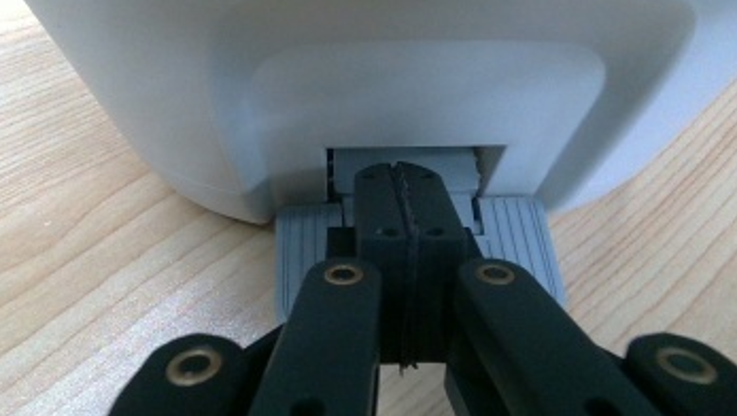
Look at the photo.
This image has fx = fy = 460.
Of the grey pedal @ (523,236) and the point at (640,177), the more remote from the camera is the point at (640,177).
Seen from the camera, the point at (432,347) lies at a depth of 3.4 in.
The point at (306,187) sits 4.4 in from the camera.
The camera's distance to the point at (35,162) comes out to 5.4 in.
